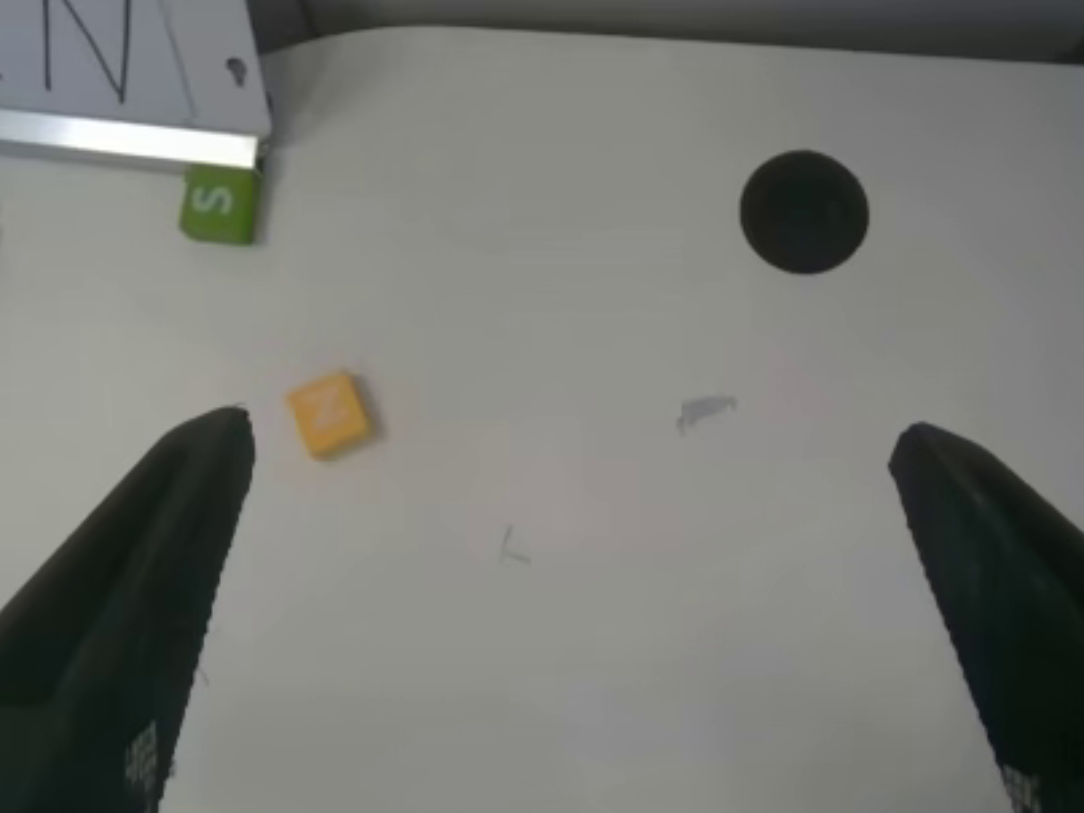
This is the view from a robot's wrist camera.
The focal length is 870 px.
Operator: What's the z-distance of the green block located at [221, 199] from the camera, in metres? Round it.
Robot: ~0.39 metres
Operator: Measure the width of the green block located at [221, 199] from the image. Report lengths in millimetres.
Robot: ~32 millimetres
